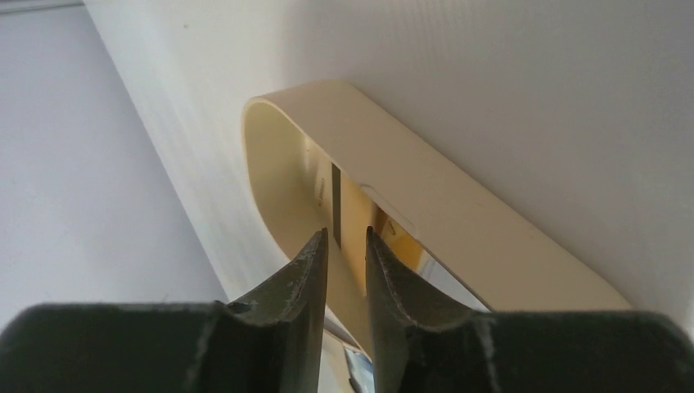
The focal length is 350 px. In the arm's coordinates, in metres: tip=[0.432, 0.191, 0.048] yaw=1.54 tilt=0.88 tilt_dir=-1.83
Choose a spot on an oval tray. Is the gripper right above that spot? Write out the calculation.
Oval tray: pixel (459, 205)
Going straight down, the gripper lands at: (405, 199)
Error right in the image ≈ 0.036 m
Error up in the image ≈ 0.032 m
Image right, in the arm's axes = (cos(yaw), sin(yaw)) = (cos(1.54), sin(1.54)) = (0.031, 1.000)
Image up, in the arm's axes = (-sin(yaw), cos(yaw)) = (-1.000, 0.031)
Move = error right · image right + error up · image up = 0.036 · (0.031, 1.000) + 0.032 · (-1.000, 0.031) = (-0.031, 0.037) m
New position = tip + move = (0.432, 0.191) + (-0.031, 0.037) = (0.401, 0.228) m
Length of the move = √((-0.031)² + 0.037²) = 0.048 m
Lined up (within 0.02 m)? 0.048 ≥ 0.02, so no
